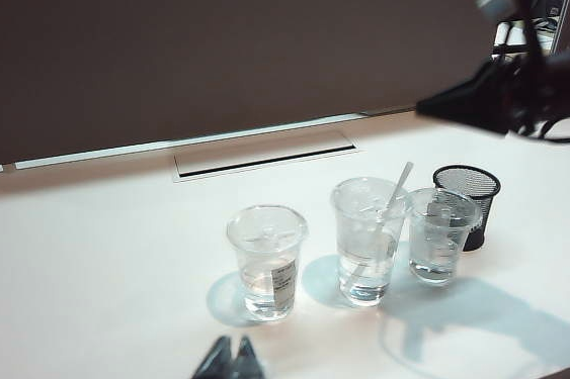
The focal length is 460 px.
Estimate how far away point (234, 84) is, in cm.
96.7
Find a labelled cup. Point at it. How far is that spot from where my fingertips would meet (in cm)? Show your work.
Where the fingertips would meet: at (234, 354), depth ≈ 9.5 cm
Labelled cup: at (266, 234), depth ≈ 52.9 cm
Forward = object depth - fingertip depth = 52.9 - 9.5 = 43.4 cm
Right of the fingertips ≈ -0.5 cm
Down from the fingertips ≈ 3.6 cm
Total distance = sqrt(forward^2 + right^2 + down^2) = sqrt(43.4^2 + (-0.5)^2 + 3.6^2) = 43.6 cm
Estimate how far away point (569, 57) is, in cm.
40.8
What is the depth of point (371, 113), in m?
1.140
